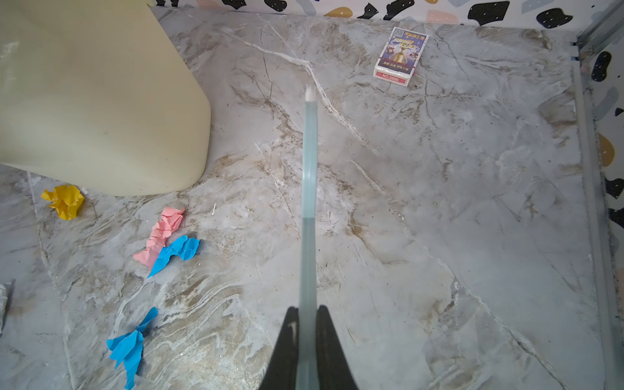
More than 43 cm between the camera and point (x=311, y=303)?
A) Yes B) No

B

